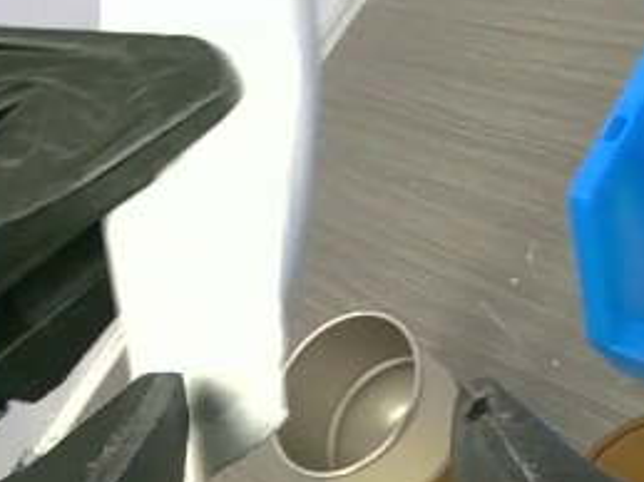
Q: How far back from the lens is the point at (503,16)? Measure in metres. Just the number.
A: 0.654
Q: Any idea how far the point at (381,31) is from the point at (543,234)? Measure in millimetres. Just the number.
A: 232
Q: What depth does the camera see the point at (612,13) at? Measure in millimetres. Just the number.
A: 599
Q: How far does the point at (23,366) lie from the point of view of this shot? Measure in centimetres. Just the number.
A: 19.9
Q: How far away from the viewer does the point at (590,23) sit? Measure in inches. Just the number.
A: 23.8
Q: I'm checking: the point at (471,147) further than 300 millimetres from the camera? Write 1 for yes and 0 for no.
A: 1
